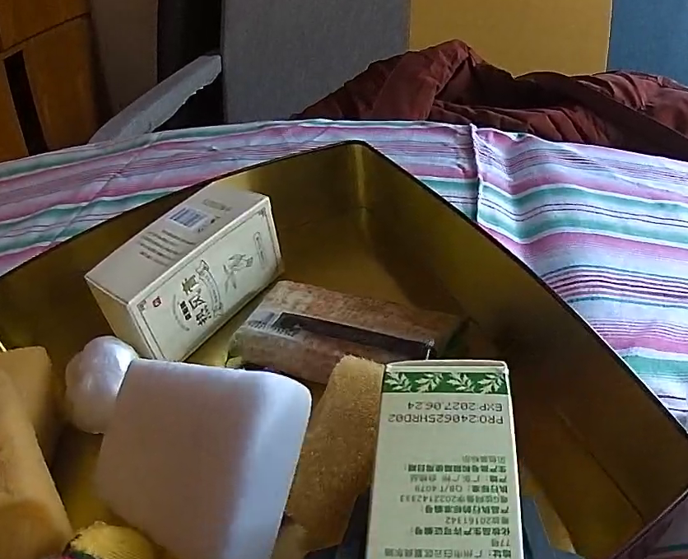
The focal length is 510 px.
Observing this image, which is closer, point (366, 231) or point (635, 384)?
point (635, 384)

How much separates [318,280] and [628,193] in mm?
258

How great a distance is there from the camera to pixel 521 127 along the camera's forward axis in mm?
508

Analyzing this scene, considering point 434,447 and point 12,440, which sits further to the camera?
point 12,440

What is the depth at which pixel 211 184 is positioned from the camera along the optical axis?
29.4cm

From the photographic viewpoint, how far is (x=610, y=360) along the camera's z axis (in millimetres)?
156

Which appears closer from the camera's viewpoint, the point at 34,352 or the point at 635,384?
the point at 635,384

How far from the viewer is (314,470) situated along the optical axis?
0.131m

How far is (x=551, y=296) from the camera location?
0.183 meters

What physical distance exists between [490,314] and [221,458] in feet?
0.493

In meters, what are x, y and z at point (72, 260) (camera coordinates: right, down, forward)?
(-0.168, -0.019, 0.282)

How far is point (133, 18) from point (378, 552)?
147.6 cm

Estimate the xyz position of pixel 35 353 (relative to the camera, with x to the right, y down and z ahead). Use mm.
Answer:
(-155, 28, 217)

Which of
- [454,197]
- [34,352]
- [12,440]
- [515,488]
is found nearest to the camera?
[515,488]

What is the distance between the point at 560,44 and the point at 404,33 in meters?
0.289

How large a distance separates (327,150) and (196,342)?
5.54 inches

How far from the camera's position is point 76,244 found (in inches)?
10.97

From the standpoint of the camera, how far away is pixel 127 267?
0.782ft

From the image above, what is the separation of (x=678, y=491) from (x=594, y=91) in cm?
51.8

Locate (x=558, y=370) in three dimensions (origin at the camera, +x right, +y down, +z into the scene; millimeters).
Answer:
(86, 36, 189)

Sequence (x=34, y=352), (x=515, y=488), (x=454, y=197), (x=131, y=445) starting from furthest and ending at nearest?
1. (x=454, y=197)
2. (x=34, y=352)
3. (x=131, y=445)
4. (x=515, y=488)

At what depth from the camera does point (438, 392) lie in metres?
0.108

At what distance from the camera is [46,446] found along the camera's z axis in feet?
0.653
